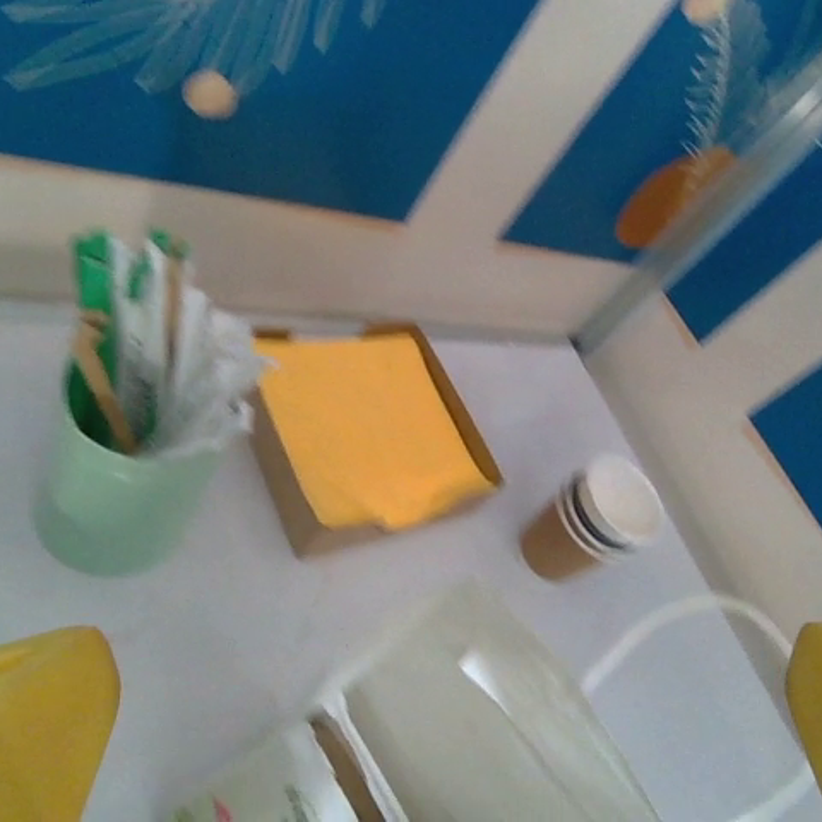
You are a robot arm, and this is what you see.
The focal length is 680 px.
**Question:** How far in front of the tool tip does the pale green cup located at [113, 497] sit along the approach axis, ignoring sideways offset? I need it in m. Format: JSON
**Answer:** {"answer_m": 0.266}

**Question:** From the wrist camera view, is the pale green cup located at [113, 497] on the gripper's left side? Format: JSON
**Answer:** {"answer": true}

